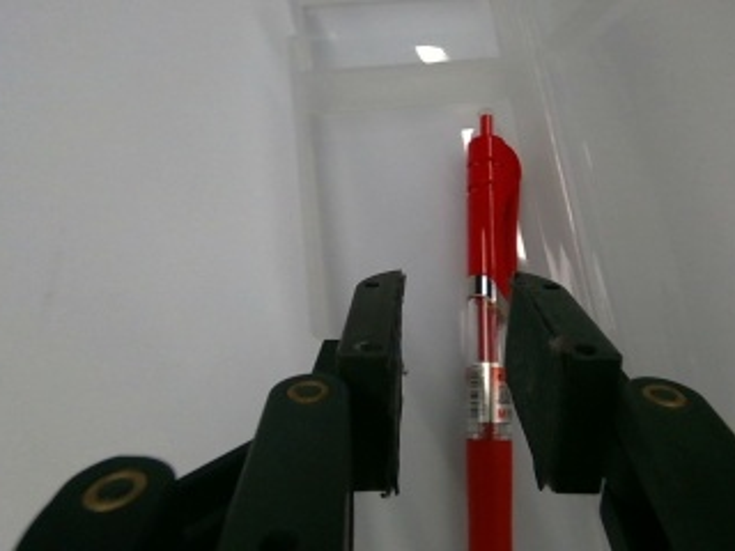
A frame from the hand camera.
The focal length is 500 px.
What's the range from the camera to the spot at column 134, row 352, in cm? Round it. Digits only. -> 14
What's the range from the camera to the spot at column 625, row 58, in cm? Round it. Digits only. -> 16
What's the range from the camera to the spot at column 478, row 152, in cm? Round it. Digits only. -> 15
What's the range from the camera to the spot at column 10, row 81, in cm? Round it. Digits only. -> 16
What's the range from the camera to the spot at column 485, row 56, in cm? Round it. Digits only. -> 16
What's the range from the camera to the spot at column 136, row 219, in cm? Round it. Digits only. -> 15
